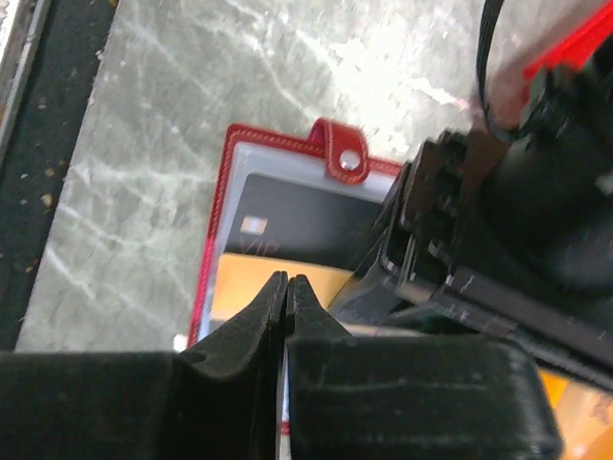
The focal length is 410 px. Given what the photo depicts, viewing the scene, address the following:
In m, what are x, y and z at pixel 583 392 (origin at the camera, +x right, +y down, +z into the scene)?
(0.186, 0.109, 0.271)

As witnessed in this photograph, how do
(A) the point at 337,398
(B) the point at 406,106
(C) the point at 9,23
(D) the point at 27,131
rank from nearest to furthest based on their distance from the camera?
1. (A) the point at 337,398
2. (C) the point at 9,23
3. (D) the point at 27,131
4. (B) the point at 406,106

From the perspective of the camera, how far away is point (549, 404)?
0.03 metres

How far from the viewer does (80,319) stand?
19.3 cm

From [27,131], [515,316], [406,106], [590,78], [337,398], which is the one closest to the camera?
[337,398]

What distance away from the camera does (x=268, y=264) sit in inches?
7.86

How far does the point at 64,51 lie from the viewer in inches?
7.59

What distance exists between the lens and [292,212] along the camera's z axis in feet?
0.66

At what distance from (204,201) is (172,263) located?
0.114 ft

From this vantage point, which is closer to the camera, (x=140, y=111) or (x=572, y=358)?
(x=572, y=358)

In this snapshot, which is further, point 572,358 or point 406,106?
point 406,106

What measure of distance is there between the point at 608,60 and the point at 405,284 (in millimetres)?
75

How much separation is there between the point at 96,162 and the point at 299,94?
10.4 cm

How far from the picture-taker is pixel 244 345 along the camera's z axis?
0.08 meters

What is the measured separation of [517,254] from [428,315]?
0.131ft

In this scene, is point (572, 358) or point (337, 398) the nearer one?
point (337, 398)

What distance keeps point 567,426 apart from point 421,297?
230 millimetres

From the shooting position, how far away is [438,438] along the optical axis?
0.03 metres

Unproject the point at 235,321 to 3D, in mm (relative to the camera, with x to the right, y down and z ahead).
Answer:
(-17, 22, 98)

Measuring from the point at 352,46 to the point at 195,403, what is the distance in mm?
213

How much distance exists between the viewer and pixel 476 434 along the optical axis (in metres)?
0.03

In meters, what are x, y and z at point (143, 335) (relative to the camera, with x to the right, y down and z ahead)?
(-0.082, 0.052, 0.202)

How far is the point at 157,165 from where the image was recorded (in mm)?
195
